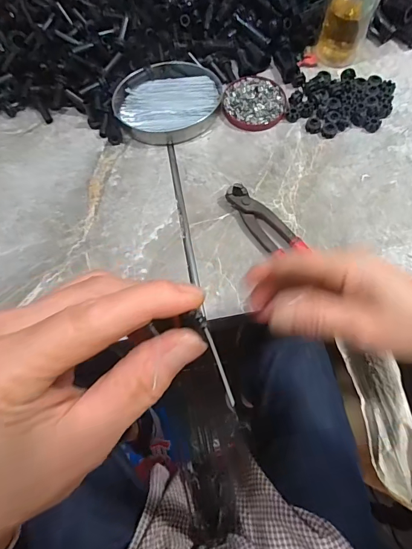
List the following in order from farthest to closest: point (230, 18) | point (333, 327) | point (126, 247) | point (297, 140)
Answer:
1. point (230, 18)
2. point (297, 140)
3. point (126, 247)
4. point (333, 327)

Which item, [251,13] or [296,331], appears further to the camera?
[251,13]

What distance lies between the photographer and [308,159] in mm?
433

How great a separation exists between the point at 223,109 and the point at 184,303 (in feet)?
1.256

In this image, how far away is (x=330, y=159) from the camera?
0.434 meters

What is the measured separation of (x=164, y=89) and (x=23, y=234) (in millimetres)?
251

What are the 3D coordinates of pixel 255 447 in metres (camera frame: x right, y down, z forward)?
(0.071, 0.242, 0.514)

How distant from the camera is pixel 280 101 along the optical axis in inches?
17.71

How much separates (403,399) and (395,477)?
0.356 feet

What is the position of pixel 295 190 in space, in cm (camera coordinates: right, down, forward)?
(10.6, -10.1, 41.8)

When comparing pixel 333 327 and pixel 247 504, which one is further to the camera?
pixel 247 504

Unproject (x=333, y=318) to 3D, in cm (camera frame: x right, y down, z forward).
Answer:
(8.4, 2.8, 23.4)

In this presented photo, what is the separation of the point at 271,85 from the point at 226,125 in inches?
3.30

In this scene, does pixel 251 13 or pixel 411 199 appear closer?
pixel 411 199

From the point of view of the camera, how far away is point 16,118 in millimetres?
459

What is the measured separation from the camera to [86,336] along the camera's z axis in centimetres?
12.7

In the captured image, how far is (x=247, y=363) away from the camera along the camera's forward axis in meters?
0.530

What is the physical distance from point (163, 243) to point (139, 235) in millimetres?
29

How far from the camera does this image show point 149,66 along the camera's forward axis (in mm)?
445

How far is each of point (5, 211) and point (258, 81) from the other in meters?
0.356

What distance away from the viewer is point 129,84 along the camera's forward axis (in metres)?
0.447

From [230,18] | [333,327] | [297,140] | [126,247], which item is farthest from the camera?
[230,18]

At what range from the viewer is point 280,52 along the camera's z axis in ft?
1.543
